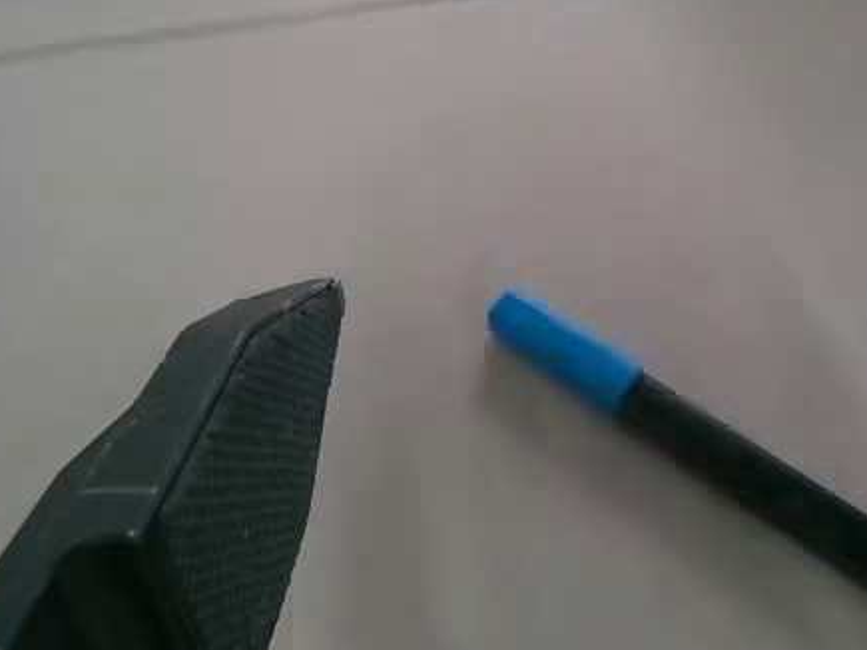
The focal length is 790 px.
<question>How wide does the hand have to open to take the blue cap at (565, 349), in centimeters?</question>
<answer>1.2cm.</answer>
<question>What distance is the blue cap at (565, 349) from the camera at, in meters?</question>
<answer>0.161m.</answer>
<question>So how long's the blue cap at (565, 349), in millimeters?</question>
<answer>35mm.</answer>
